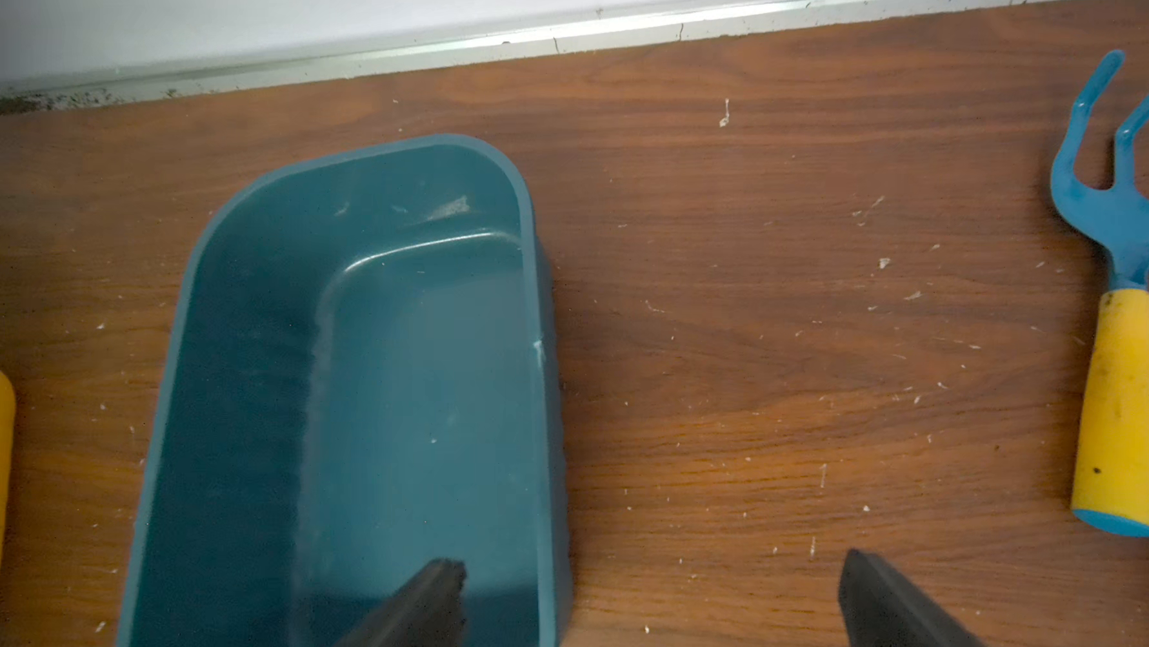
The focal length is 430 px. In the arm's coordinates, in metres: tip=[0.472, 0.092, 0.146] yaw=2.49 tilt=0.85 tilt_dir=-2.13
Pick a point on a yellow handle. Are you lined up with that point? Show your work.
Yellow handle: at (1116, 499)
Going straight down, the gripper lands at: (673, 552)
Error right in the image ≈ 0.181 m
Error up in the image ≈ 0.022 m
Image right, in the arm's axes = (cos(yaw), sin(yaw)) = (cos(2.49), sin(2.49)) = (-0.795, 0.606)
Image up, in the arm's axes = (-sin(yaw), cos(yaw)) = (-0.606, -0.795)
Move = error right × image right + error up × image up = 0.181 × (-0.795, 0.606) + 0.022 × (-0.606, -0.795) = (-0.157, 0.092) m
New position = tip + move = (0.472, 0.092) + (-0.157, 0.092) = (0.315, 0.184) m
Distance to move = √((-0.157)² + 0.092²) = 0.182 m
Lined up (within 0.02 m)? 0.182 ≥ 0.02, so no
